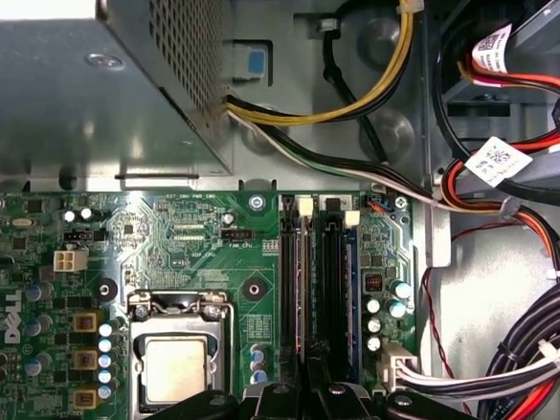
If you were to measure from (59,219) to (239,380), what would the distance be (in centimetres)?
12.2

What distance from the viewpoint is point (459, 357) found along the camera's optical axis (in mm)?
202

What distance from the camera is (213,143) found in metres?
0.143

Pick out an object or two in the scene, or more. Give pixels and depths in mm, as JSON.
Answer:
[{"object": "processor socket", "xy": [175, 366], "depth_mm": 181}, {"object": "motherboard", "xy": [192, 238], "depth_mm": 191}]

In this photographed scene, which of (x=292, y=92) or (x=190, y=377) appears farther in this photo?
(x=292, y=92)

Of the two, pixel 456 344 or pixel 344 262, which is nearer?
pixel 344 262

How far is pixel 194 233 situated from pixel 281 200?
0.154ft

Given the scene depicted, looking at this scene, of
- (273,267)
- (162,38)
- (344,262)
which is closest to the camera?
(162,38)

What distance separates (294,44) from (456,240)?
0.139 m

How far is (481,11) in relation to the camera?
0.444ft

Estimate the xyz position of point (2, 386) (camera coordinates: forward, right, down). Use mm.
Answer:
(186, -139, 88)

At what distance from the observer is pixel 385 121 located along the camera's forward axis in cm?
20.5

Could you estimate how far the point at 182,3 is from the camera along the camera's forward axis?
0.314 ft

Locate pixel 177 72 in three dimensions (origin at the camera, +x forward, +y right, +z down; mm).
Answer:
(91, -25, -33)

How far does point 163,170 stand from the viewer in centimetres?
18.4

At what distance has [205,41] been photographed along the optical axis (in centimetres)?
12.7

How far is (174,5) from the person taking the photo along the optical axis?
8.8 centimetres

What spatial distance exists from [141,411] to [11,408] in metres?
0.066
